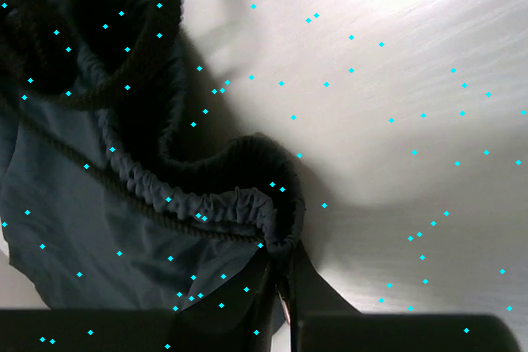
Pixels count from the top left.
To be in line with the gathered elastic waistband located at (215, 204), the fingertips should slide 2.7 centimetres to the left.
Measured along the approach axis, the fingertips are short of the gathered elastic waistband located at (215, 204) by 0.9 centimetres.
